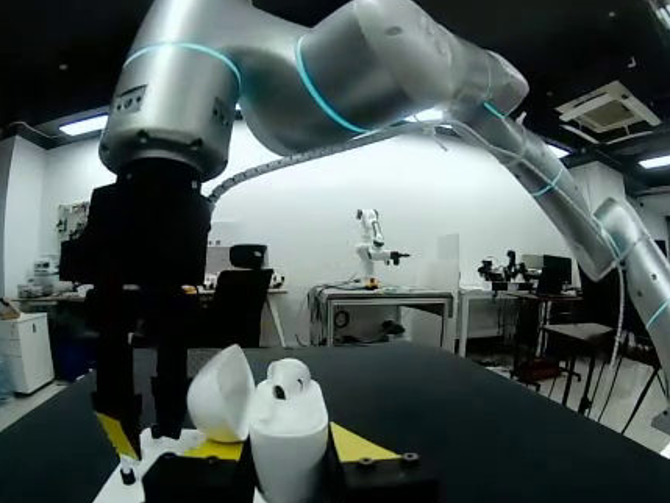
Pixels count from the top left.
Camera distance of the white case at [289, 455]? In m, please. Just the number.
0.081
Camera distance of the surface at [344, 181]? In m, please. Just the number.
3.260
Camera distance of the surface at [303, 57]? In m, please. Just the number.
0.210
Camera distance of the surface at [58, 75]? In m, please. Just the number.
2.247
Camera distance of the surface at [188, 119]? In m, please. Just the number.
0.175
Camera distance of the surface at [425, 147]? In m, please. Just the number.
3.482
